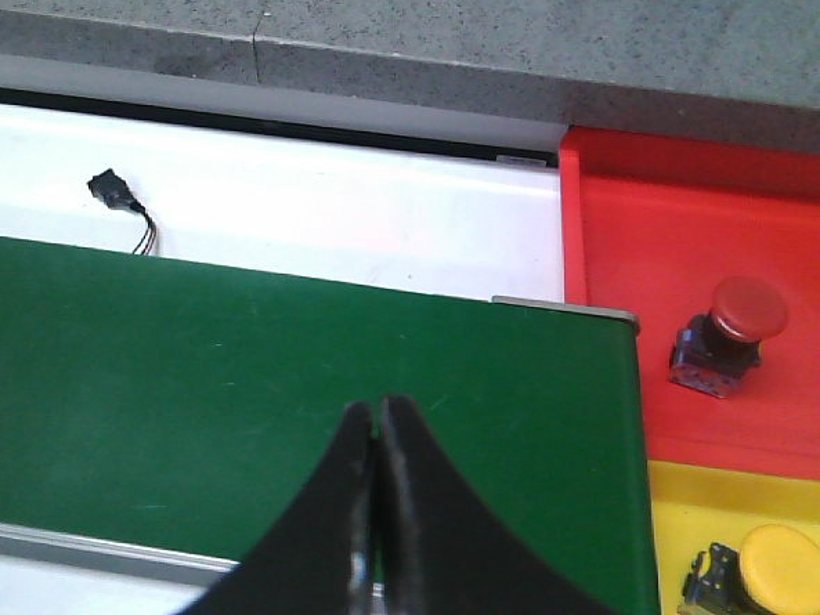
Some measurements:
Operator: What horizontal-and-vertical displacement aligns the gripper with the yellow tray at column 682, row 498? Reply in plain English.
Robot: 163 millimeters right and 172 millimeters down in the gripper frame.
Operator: Which side of the fingers is the small black connector at column 119, row 199 on, and how far over? Reply in plain English.
Robot: Best guess: 178 millimeters left.
Operator: whats the distance gripper tips -> the red tray at column 627, row 216
Reply in plain English.
Robot: About 415 millimeters.
Operator: Approach-axis distance from fingertips to the yellow tray at column 682, row 498, please. Reply in plain English.
Robot: That'd be 198 millimeters.
Operator: Estimate the distance from the camera to the small black connector at column 119, row 199. Reply in plain English.
Robot: It's 475 millimeters away.
